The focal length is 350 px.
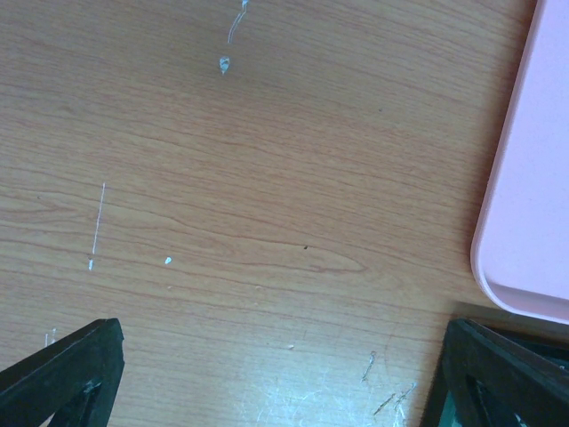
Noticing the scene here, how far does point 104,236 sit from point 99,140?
0.050 m

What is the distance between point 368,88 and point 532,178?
109 mm

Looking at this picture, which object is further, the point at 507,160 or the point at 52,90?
the point at 507,160

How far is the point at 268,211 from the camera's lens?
18.8cm

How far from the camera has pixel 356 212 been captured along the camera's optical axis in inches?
7.57

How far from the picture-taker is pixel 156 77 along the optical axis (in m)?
0.177

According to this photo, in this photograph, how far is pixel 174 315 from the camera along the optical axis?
188 millimetres

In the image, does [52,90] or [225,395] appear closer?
[52,90]

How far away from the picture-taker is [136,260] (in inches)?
7.24

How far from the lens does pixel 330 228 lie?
0.630 ft

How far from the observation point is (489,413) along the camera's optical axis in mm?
78

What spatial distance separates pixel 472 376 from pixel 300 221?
0.120 m

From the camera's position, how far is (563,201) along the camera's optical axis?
0.201m

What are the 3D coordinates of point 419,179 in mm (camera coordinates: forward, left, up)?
(194, -77, 20)

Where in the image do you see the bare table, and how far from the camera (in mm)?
[223, 178], 184 mm

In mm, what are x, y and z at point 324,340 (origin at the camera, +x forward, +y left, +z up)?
(197, -24, -71)

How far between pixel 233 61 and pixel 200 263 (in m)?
0.107
